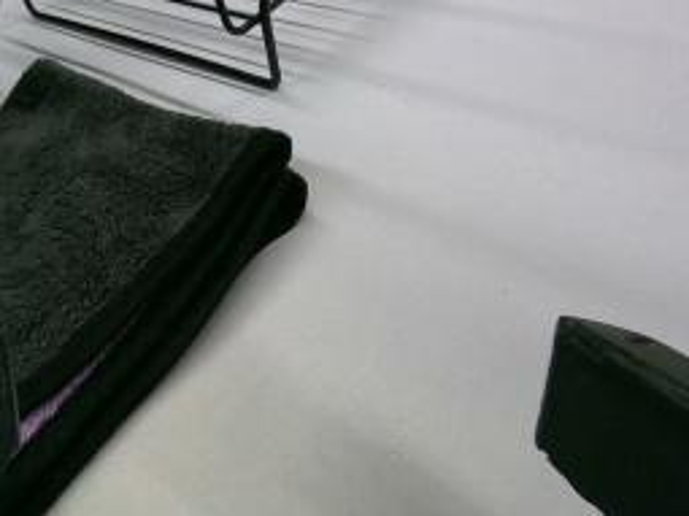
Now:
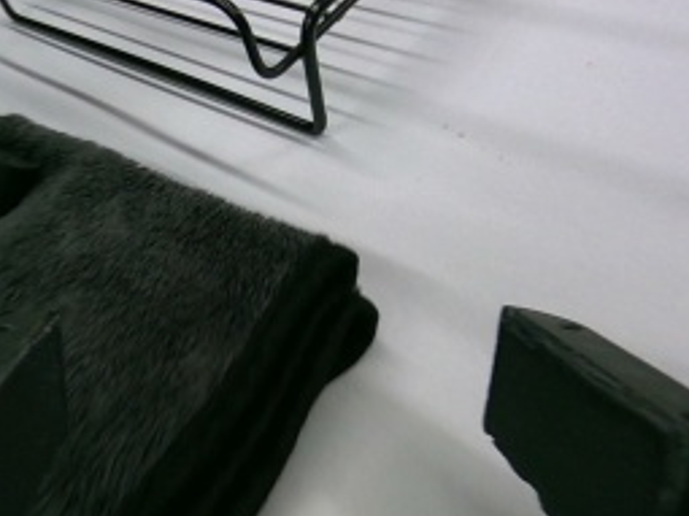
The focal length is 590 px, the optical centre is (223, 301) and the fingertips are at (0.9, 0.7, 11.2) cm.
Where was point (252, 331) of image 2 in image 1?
[213, 188]
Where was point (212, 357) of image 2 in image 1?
[187, 211]
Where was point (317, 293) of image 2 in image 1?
[261, 159]
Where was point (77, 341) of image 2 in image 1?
[89, 206]
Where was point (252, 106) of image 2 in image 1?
[225, 70]
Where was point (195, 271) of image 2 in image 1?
[177, 163]
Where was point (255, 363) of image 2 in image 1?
[211, 210]
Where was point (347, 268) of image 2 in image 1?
[283, 147]
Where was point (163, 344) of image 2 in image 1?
[152, 205]
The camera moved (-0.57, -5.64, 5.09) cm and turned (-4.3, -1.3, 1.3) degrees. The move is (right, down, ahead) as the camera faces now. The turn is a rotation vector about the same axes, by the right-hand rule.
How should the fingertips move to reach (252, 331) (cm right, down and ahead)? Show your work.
In image 1: (213, 188)
Lens distortion: small
With the camera's turn undone = (213, 188) rotated by (4.3, 1.3, -1.3) degrees = (223, 141)
Disparity in y = 141 − 331 = -190 px
Pixels from centre = 141 − 301 = -160 px
Depth = (focal length × move down − pixels from centre × move ahead) / disparity = (590 × (-5.64) − (-160) × 5.09) / (-190) = (-3327.6 − (-814.4)) / (-190) = -2513.2 / (-190) = 13.2 cm
Right of the camera = (x − centre x) × depth / focal length = (252 − 223) × 13.2 / 590 = 0.6 cm
Down from the camera = (y − centre y) × depth / focal length = (331 − 301) × 13.2 / 590 = 0.7 cm
Offset = (right, down, depth) − fingertips = (0.6, 0.7, 13.2) − (0.9, 0.7, 11.2) = (-0.3, 0.0, 2.0) cm
Would the fingertips close on that exact spot? no
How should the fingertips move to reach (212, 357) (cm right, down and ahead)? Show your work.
In image 1: (187, 211)
Lens distortion: small
With the camera's turn undone = (187, 211) rotated by (4.3, 1.3, -1.3) degrees = (197, 166)
Disparity in y = 166 − 357 = -191 px
Pixels from centre = 166 − 301 = -135 px
Depth = (focal length × move down − pixels from centre × move ahead) / disparity = (590 × (-5.64) − (-135) × 5.09) / (-191) = (-3327.6 − (-687.15)) / (-191) = -2640.45 / (-191) = 13.8 cm
Right of the camera = (x − centre x) × depth / focal length = (212 − 223) × 13.8 / 590 = -0.3 cm
Down from the camera = (y − centre y) × depth / focal length = (357 − 301) × 13.8 / 590 = 1.3 cm
Offset = (right, down, depth) − fingertips = (-0.3, 1.3, 13.8) − (0.9, 0.7, 11.2) = (-1.2, 0.6, 2.6) cm
Would the fingertips close on that exact spot? no
